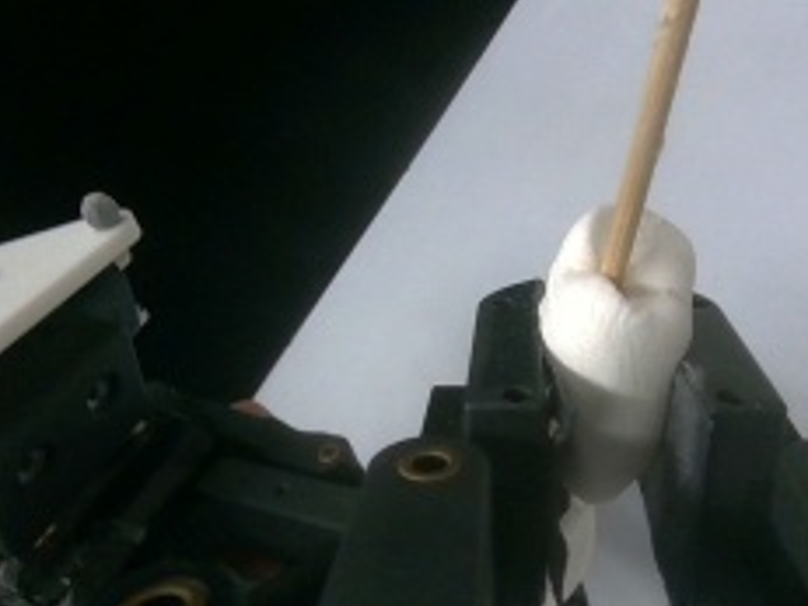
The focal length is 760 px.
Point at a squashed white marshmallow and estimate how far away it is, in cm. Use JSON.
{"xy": [617, 334], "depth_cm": 8.8}
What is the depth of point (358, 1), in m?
1.000
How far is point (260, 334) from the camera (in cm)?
106.9
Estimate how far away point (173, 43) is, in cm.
92.1
